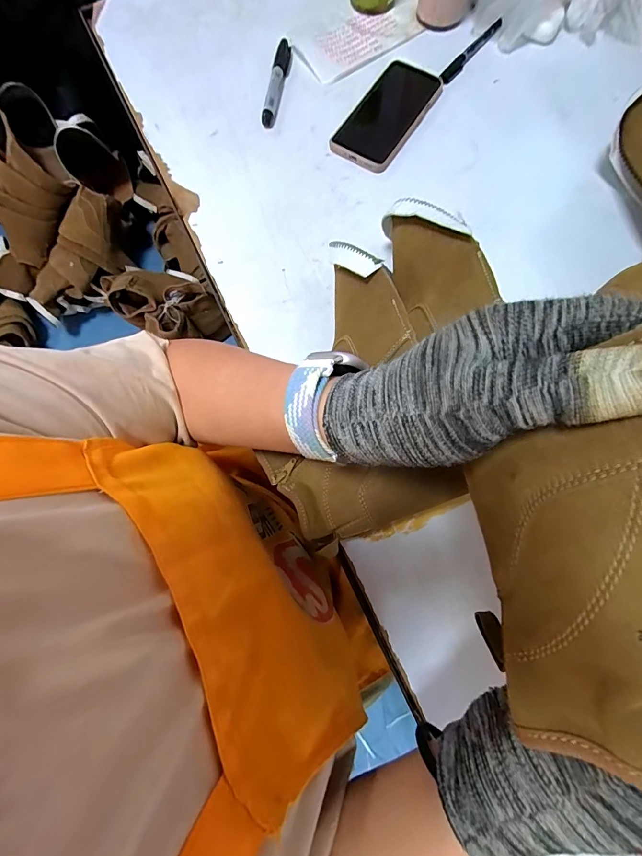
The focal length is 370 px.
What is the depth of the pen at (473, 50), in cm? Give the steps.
Opposite edges: (502, 21), (442, 81)
Actual size across the view ≈ 11.7 cm
Size in pixels = √((502 − 442)² + (81 − 21)²) = 85 px
Distance = focal length × actual size ÷ size in pixels = 370 × 11.7 ÷ 85 = 50.9 cm
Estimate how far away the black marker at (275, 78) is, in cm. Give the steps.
Opposite edges: (288, 40), (265, 129)
Actual size across the view ≈ 12.0 cm
Size in pixels = √((288 − 265)² + (129 − 40)²) = 92 px
Distance = focal length × actual size ÷ size in pixels = 370 × 12.0 ÷ 92 = 48.3 cm
